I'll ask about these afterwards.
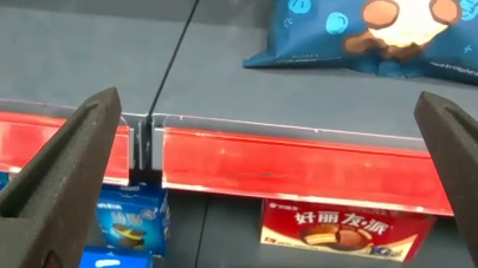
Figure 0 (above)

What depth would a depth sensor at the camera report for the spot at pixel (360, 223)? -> Close to 61.8 cm.
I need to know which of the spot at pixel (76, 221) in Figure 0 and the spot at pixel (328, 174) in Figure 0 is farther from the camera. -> The spot at pixel (328, 174) in Figure 0, by depth.
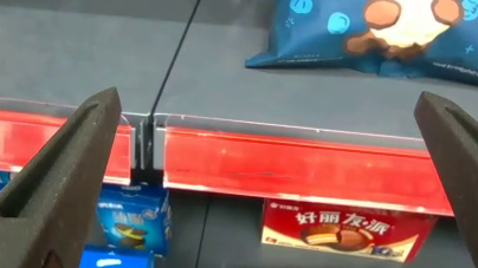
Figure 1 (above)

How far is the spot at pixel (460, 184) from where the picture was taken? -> I'd estimate 10.1 cm.
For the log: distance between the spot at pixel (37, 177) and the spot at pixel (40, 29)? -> About 30.1 cm.
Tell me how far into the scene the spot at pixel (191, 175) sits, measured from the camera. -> Its depth is about 26.3 cm.
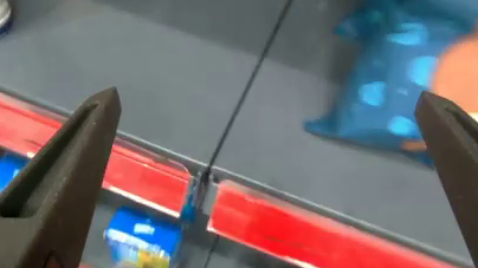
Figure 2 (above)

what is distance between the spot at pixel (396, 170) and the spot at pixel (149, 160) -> Looks like 19.9 cm.
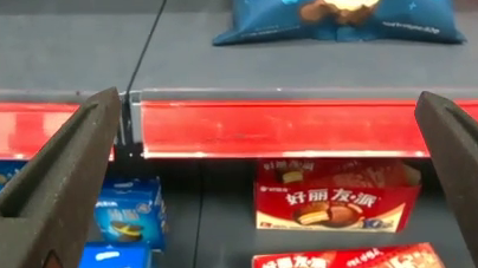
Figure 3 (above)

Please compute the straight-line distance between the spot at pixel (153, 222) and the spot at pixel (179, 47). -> My estimate is 35.8 cm.
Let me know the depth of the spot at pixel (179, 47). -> I'd say 33.5 cm.
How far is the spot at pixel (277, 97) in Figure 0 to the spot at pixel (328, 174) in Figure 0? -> My estimate is 6.7 cm.
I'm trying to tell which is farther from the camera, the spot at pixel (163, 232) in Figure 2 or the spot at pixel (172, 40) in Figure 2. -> Probably the spot at pixel (163, 232) in Figure 2.
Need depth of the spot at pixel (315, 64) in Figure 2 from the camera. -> 38.8 cm.
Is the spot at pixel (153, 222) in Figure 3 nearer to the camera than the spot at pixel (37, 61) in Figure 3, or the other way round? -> The spot at pixel (37, 61) in Figure 3, by the look of it.
